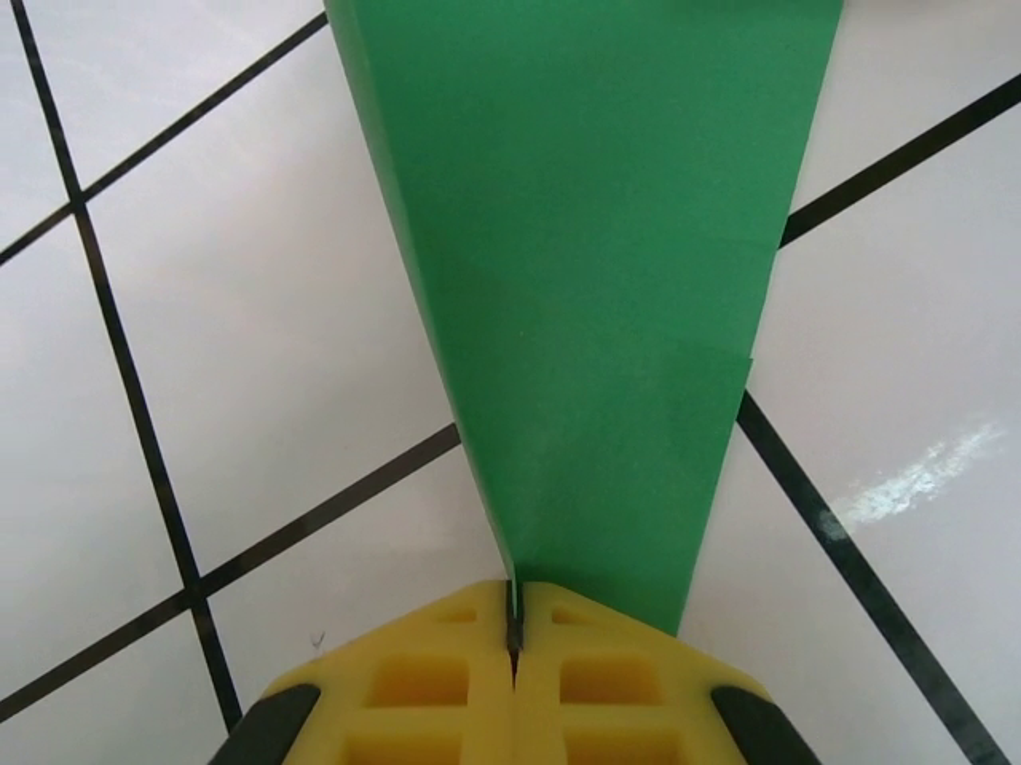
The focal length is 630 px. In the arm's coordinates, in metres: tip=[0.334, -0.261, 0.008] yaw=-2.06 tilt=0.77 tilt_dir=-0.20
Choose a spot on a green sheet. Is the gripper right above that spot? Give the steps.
Green sheet: at (586, 160)
Where the gripper would land: (524, 613)
Offset right in the picture ≈ 0.013 m
Offset up in the picture ≈ 0.073 m
Picture right, in the arm's axes = (cos(yaw), sin(yaw)) = (cos(-2.06), sin(-2.06)) = (-0.470, -0.883)
Picture up, in the arm's axes = (-sin(yaw), cos(yaw)) = (0.883, -0.470)
Move = offset right × picture right + offset up × picture up = 0.013 × (-0.470, -0.883) + 0.073 × (0.883, -0.470) = (0.058, -0.046) m
New position = tip + move = (0.334, -0.261) + (0.058, -0.046) = (0.392, -0.307) m
Length of the move = √(0.058² + (-0.046)²) = 0.074 m
Lined up (within 0.02 m)? 0.074 ≥ 0.02, so no
